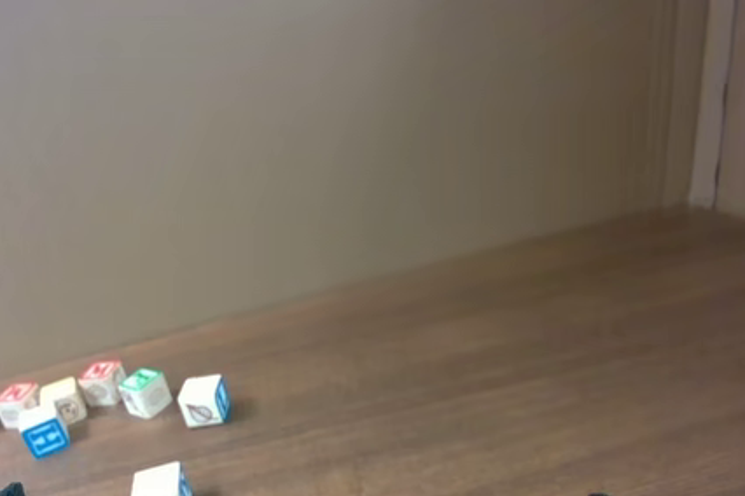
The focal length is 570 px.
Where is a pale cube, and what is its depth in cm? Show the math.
Pixel: (146, 393)
Edge pixels: (124, 403), (166, 382)
Span in pixels = sqrt((166 - 124)^2 + (403 - 382)^2) = 47 px
Actual span ≈ 4.1 cm
Depth = focal length * actual span / span in pixels = 570 * 4.1 / 47 = 49.7 cm
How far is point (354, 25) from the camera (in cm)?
55.0
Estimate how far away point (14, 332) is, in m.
0.616
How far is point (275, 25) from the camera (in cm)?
53.9
